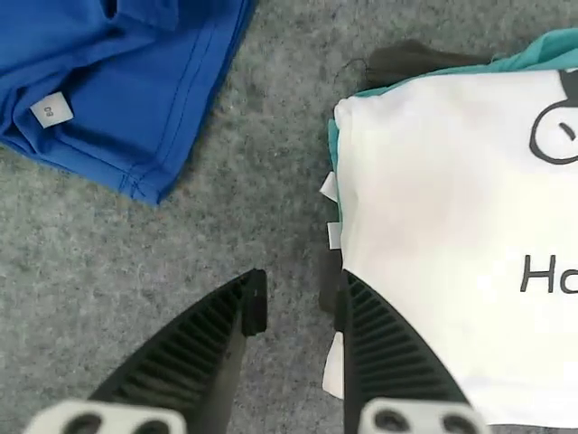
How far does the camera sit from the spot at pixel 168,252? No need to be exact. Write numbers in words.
two hundred twenty-eight millimetres
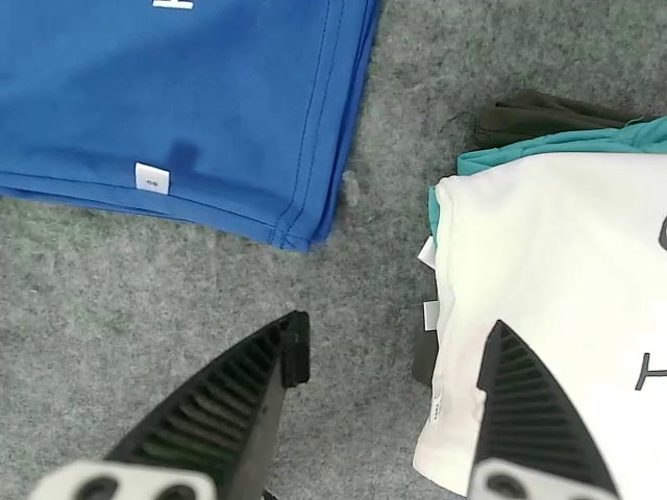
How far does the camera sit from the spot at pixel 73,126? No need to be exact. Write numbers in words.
two hundred twenty-one millimetres
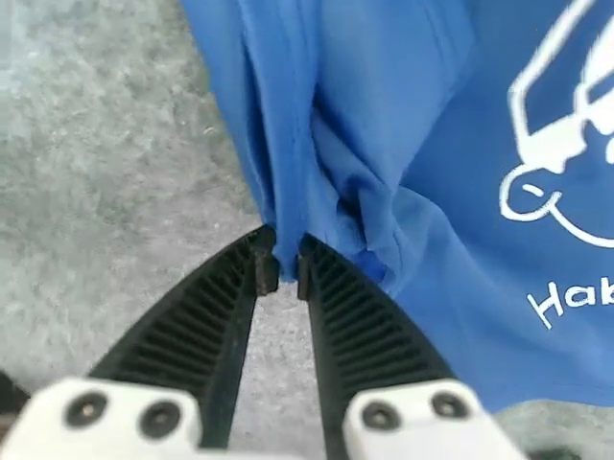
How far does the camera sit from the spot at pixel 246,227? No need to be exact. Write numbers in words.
two hundred ten millimetres
